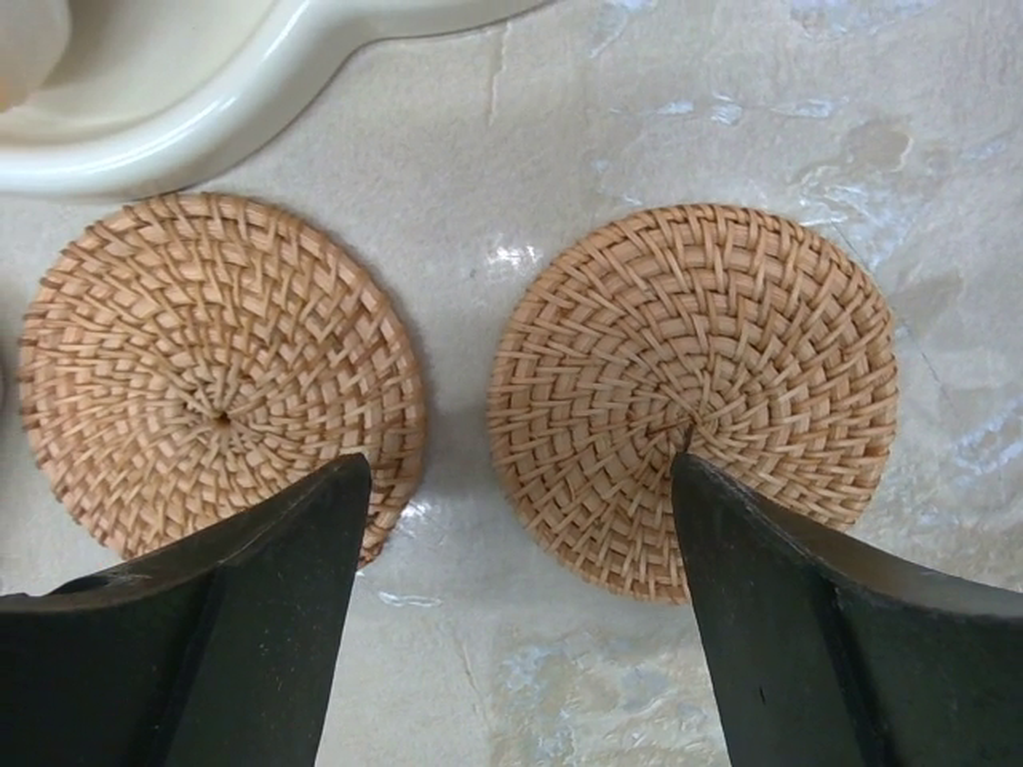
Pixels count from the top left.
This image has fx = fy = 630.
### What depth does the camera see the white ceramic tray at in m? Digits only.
0.138

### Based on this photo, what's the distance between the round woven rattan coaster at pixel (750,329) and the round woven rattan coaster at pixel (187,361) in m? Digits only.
0.136

